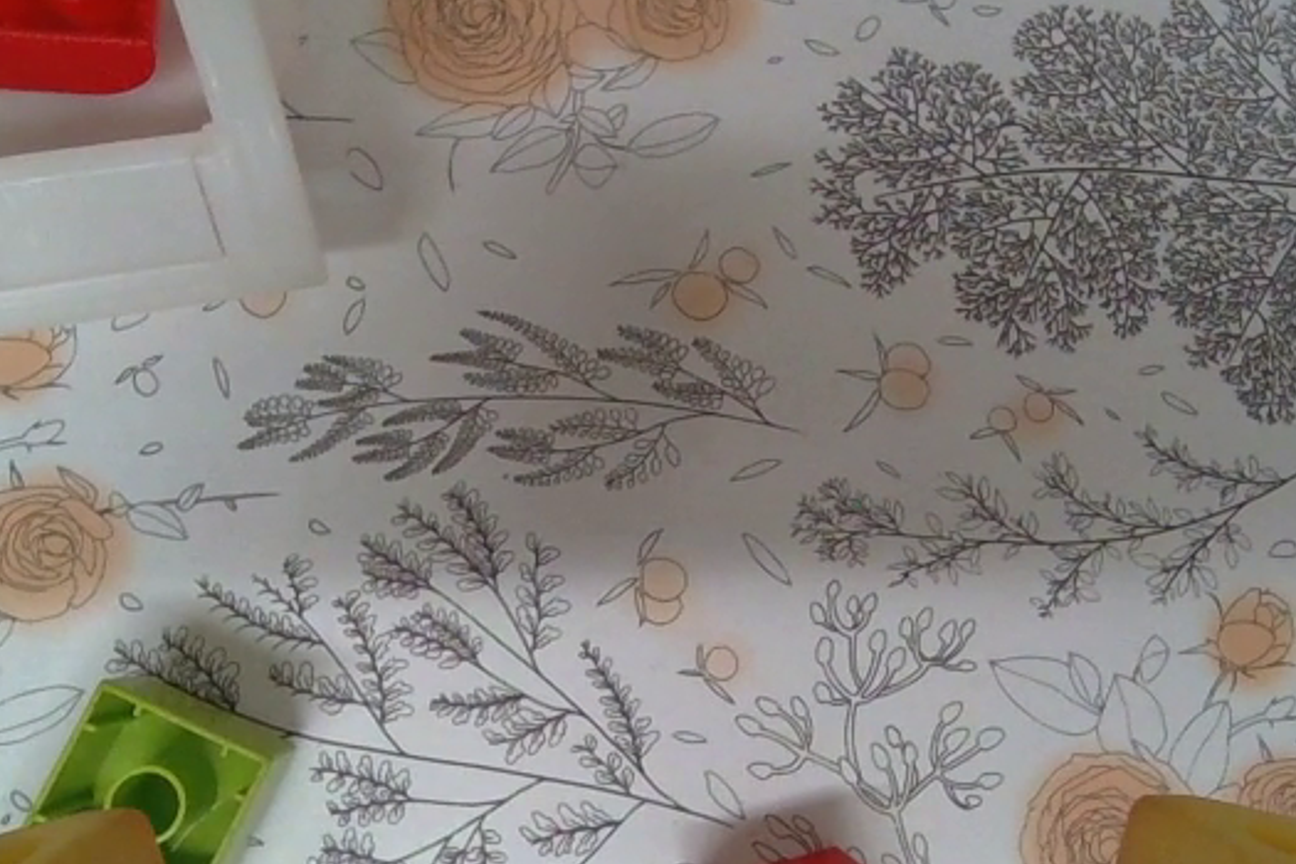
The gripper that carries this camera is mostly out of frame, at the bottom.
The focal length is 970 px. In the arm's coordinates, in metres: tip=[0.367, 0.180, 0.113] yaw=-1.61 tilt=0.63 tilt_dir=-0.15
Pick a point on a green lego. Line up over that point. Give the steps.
Green lego: at (149, 749)
Spot straight below the gripper: (597, 761)
Offset right in the picture ≈ -0.080 m
Offset up in the picture ≈ 0.005 m
Picture right, in the arm's axes = (cos(yaw), sin(yaw)) = (cos(-1.61), sin(-1.61)) = (-0.039, -0.999)
Picture up, in the arm's axes = (-sin(yaw), cos(yaw)) = (0.999, -0.039)
Move = offset right × picture right + offset up × picture up = -0.080 × (-0.039, -0.999) + 0.005 × (0.999, -0.039) = (0.008, 0.080) m
Goal = tip + move = (0.367, 0.180) + (0.008, 0.080) = (0.375, 0.260) m
Length of the move = √(0.008² + 0.080²) = 0.080 m
Lined up before the move (within 0.02 m)? 0.080 ≥ 0.02, so no
